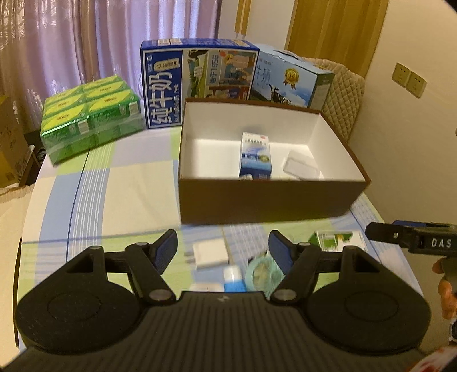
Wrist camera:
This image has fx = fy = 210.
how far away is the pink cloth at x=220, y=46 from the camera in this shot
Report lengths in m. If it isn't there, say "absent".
absent

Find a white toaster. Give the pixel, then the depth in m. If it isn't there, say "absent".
absent

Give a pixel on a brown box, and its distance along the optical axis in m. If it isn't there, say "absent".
x=268, y=197, 0.324 m

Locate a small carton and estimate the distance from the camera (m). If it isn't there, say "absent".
x=255, y=156, 0.445 m

